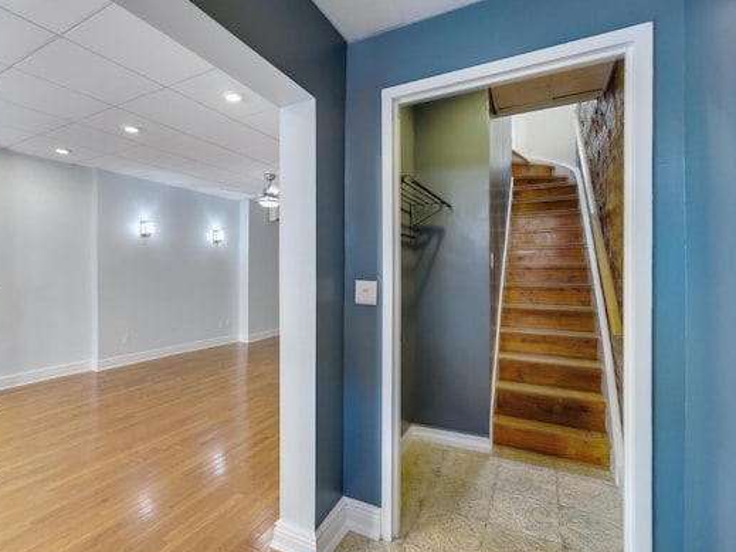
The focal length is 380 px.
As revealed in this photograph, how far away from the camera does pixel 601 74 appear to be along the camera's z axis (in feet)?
7.35

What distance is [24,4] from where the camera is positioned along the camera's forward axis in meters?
1.60

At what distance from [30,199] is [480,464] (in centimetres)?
502

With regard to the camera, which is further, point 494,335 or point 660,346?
point 494,335

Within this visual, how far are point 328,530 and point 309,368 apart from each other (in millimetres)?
753

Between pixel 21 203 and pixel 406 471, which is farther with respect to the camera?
pixel 21 203

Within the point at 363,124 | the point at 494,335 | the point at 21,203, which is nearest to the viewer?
the point at 363,124

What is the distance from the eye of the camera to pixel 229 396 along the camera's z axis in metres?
3.74

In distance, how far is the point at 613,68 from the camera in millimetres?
2148

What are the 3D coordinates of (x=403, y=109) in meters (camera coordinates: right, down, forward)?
(0.24, -1.18, 2.74)

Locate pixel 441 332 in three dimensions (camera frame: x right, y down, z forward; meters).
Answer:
(0.54, 0.42, 2.88)

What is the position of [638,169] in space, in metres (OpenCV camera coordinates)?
(0.92, -0.36, 1.37)

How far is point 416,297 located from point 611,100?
173cm

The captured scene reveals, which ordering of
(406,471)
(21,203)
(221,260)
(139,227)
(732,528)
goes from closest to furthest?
(732,528), (406,471), (21,203), (139,227), (221,260)

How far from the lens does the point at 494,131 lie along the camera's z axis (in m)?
3.13

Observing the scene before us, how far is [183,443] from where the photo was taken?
2.71 metres

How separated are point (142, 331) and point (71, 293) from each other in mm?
1009

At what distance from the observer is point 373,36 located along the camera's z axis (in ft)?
5.95

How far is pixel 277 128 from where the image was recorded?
3228mm

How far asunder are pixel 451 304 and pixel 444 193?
32.6 inches

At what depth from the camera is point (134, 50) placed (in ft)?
6.51

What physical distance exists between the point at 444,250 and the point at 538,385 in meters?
1.25
